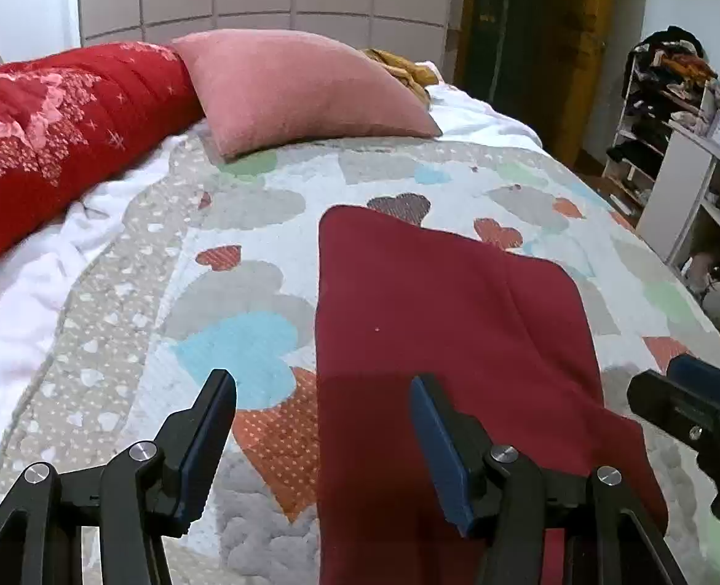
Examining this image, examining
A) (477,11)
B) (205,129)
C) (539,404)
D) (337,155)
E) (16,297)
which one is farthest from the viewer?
(477,11)

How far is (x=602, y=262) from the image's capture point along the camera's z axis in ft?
1.312

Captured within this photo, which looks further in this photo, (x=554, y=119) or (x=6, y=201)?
(x=554, y=119)

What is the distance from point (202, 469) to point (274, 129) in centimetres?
48.9

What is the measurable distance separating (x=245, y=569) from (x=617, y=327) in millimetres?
374

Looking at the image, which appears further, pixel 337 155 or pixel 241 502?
pixel 337 155

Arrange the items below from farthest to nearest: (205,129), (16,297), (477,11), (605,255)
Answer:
(477,11) → (205,129) → (605,255) → (16,297)

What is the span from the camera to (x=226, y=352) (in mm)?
257

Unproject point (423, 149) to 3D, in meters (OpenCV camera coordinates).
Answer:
(0.110, -0.240, 0.600)

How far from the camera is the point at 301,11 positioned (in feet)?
5.199

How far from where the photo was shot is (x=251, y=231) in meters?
0.377

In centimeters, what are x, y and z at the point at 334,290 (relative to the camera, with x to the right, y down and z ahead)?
(-1.5, -0.1, 21.9)

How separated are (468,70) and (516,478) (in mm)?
3297

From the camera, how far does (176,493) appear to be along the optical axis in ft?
0.221

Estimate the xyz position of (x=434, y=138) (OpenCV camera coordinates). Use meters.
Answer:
(0.144, -0.286, 0.659)

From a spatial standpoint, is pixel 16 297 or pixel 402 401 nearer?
pixel 402 401

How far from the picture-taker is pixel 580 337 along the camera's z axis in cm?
21.0

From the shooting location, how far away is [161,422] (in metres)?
0.203

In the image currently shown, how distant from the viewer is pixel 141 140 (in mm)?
484

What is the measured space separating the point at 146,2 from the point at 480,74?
2.563 metres

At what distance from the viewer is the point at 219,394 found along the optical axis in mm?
101

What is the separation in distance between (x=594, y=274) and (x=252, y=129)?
1.520 ft

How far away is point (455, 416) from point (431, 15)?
2.247m
